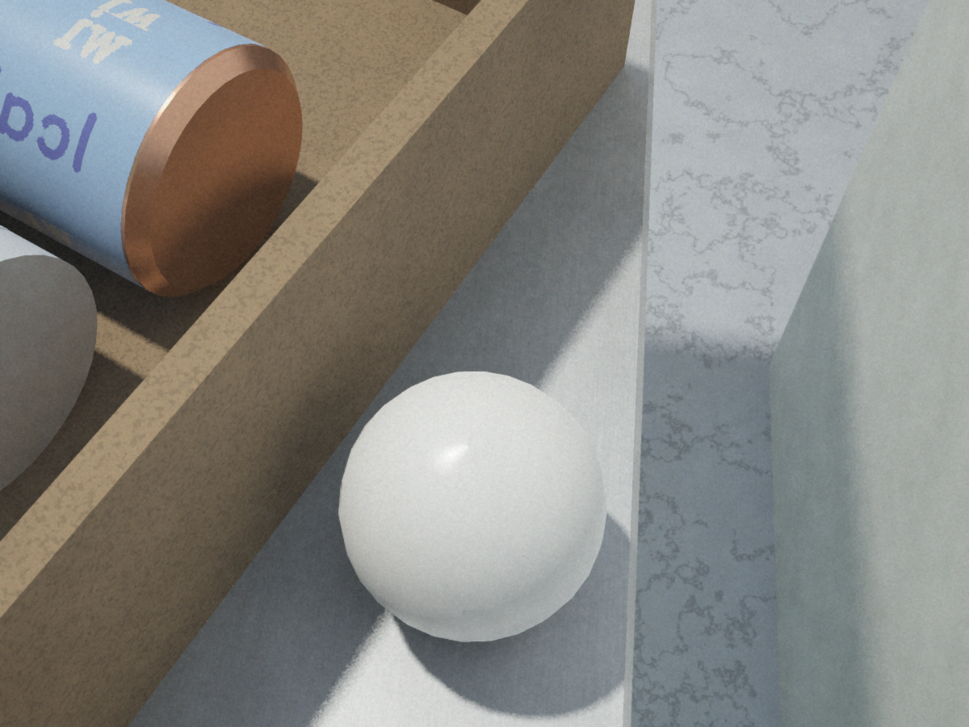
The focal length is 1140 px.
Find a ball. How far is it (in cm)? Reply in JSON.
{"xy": [472, 506], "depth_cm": 21.4}
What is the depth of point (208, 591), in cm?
25.0
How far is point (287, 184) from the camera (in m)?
0.303
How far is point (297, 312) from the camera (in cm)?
22.5
